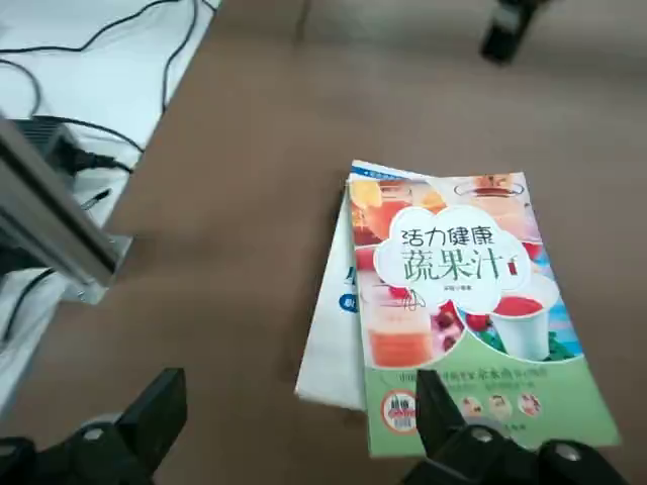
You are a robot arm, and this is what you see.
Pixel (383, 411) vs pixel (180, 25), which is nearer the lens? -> pixel (383, 411)
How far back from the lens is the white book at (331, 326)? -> about 32.9 centimetres
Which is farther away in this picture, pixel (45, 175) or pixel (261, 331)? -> pixel (261, 331)
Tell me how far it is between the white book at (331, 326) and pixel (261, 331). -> about 7.7 centimetres
